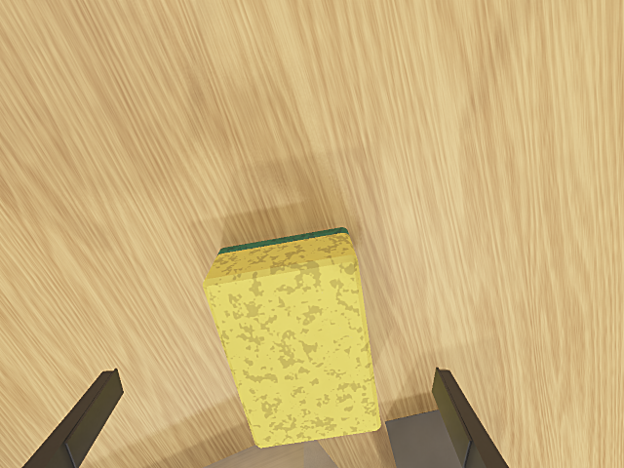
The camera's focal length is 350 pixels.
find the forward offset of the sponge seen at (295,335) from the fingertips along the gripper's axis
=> 29 millimeters from the fingertips.
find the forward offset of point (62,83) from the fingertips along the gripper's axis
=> 62 millimeters from the fingertips.
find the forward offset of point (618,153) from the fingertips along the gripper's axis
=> 66 millimeters from the fingertips.
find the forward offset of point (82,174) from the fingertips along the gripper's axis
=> 61 millimeters from the fingertips.
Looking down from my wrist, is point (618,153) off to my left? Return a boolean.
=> False
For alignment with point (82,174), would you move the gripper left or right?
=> My answer: left.
